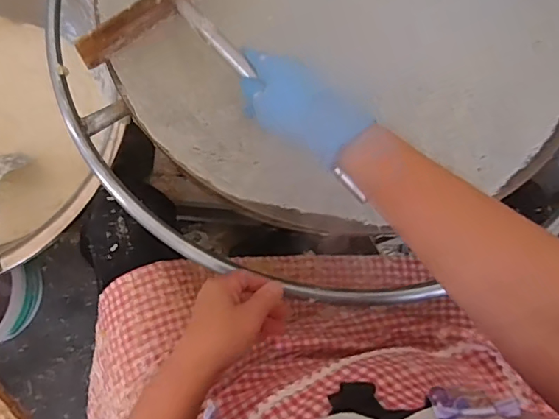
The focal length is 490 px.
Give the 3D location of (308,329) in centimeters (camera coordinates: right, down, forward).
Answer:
(2.8, 13.0, 57.7)

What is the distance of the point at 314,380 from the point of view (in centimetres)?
44.6

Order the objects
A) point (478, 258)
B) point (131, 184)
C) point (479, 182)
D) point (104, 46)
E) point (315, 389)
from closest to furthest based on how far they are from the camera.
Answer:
point (478, 258)
point (315, 389)
point (104, 46)
point (479, 182)
point (131, 184)

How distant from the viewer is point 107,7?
20.57 inches

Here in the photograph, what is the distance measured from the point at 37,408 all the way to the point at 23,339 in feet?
0.43

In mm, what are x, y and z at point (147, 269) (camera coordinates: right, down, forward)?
(-151, 65, 553)

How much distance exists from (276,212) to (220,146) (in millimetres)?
89

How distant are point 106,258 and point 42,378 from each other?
1.842 ft

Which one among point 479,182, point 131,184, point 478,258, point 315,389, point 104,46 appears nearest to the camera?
point 478,258

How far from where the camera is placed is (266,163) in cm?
51.4

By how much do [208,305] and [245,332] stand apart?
0.04 meters

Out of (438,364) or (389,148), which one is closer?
(389,148)

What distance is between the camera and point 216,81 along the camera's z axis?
1.678 ft

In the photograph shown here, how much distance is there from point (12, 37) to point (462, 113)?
0.76 meters

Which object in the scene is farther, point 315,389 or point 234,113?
point 234,113

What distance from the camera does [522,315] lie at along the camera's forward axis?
36.3 cm

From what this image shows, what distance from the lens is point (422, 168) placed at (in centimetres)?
40.2

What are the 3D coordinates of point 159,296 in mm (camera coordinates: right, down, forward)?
(-134, 93, 543)

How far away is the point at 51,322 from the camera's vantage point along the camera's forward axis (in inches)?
38.64

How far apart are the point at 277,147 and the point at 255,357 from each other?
22.4 centimetres

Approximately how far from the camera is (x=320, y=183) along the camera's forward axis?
1.719 feet

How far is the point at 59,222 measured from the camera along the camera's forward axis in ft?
2.09

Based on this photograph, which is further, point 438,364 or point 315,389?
point 438,364
